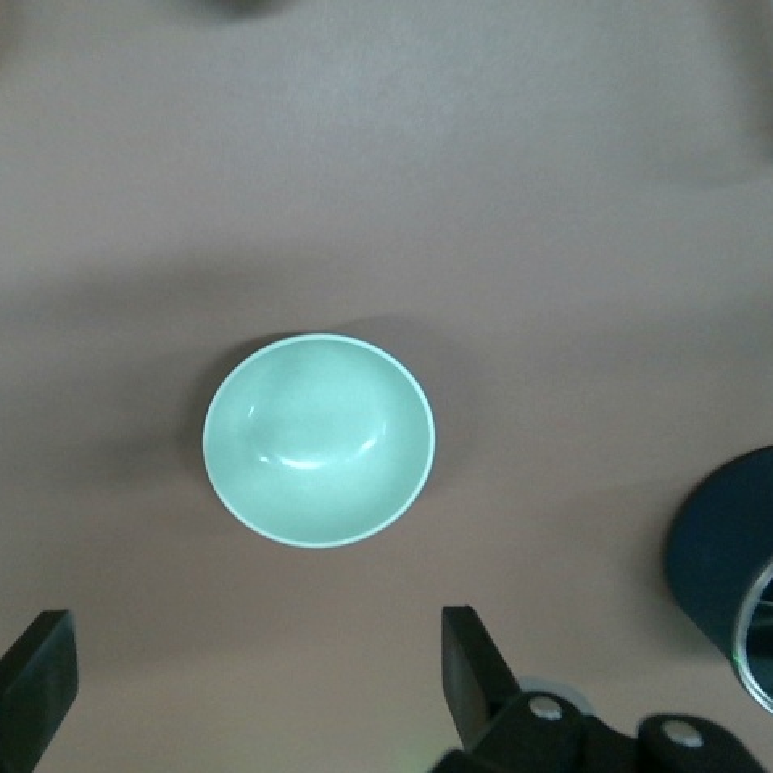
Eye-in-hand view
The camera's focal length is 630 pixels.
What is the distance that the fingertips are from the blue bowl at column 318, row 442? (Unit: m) The blue bowl sits 0.251 m from the gripper's fingertips.
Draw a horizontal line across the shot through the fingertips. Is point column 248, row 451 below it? No.
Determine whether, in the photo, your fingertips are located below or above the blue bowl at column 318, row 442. In the photo, the fingertips are below the blue bowl at column 318, row 442.
